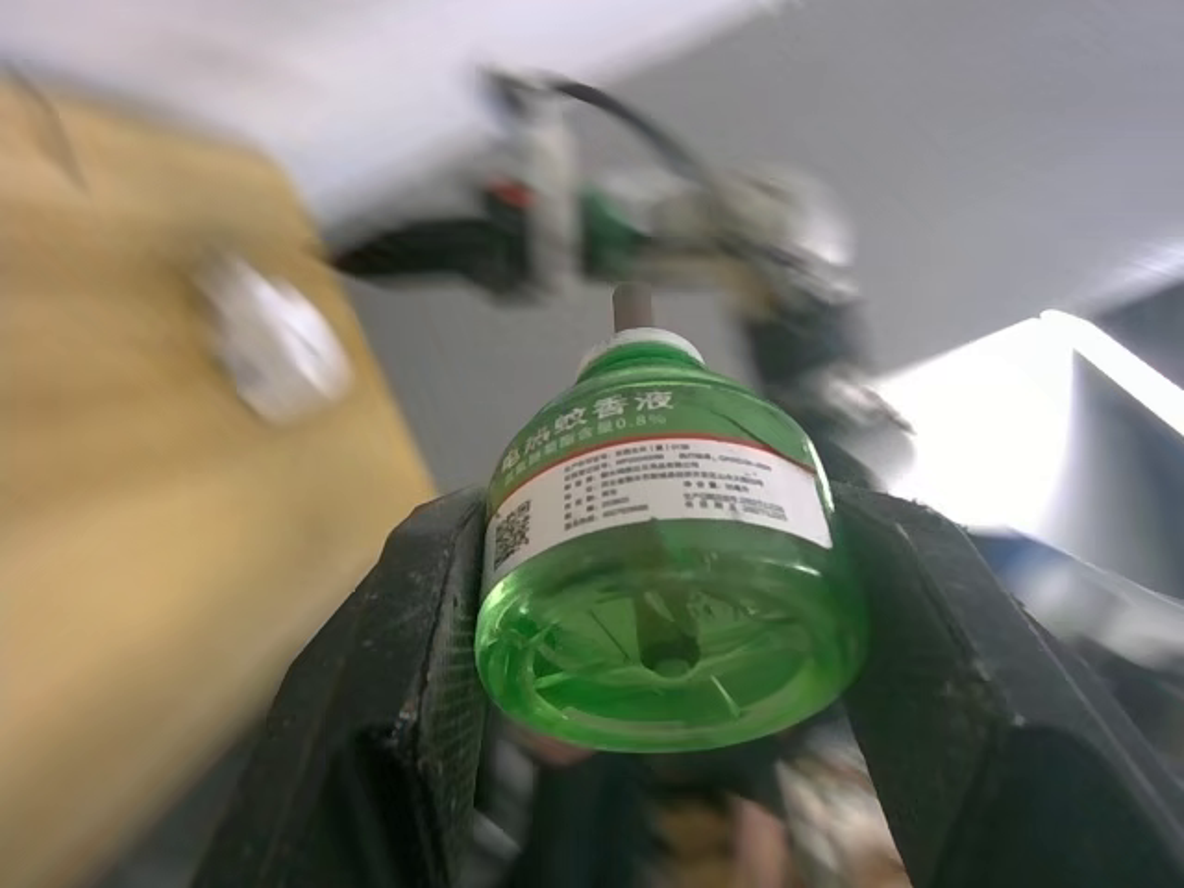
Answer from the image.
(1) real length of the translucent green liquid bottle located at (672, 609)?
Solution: 5.9 centimeters.
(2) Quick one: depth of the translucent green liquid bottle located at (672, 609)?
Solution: 7.2 centimeters.
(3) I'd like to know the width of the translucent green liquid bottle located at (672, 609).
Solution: 3.7 centimeters.
